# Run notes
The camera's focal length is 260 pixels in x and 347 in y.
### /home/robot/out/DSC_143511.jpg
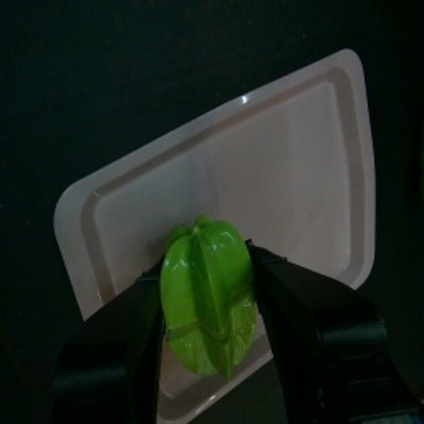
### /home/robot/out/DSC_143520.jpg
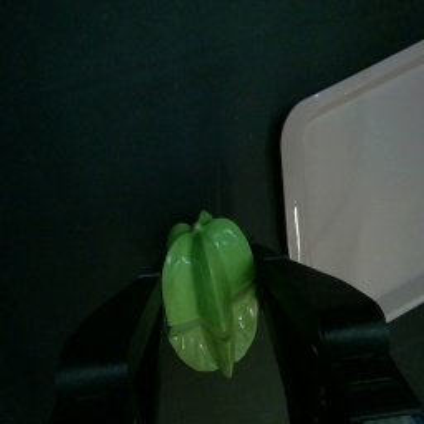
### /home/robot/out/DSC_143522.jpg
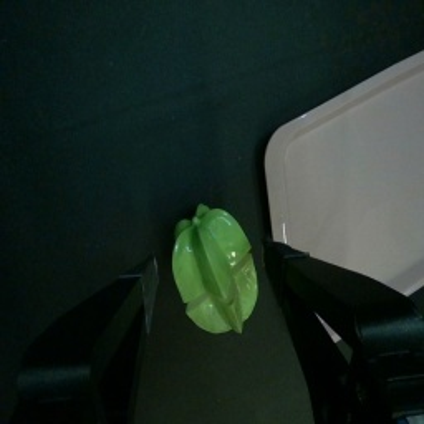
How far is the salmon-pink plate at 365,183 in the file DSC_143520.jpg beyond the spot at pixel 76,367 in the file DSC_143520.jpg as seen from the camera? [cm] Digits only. 11.3
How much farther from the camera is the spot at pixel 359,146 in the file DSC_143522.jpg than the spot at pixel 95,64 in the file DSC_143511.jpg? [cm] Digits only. 6.2
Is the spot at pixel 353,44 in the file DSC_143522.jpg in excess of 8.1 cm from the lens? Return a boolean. True
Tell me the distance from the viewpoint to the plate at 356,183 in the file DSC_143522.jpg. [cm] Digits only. 20.4
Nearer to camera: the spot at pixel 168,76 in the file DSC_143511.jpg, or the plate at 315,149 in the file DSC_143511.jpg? spot at pixel 168,76 in the file DSC_143511.jpg
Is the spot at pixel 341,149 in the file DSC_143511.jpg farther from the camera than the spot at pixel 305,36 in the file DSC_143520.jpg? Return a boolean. True
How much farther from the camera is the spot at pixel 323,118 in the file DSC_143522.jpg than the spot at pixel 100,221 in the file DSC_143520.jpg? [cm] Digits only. 3.1
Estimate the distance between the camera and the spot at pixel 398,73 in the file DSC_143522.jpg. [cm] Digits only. 18.9
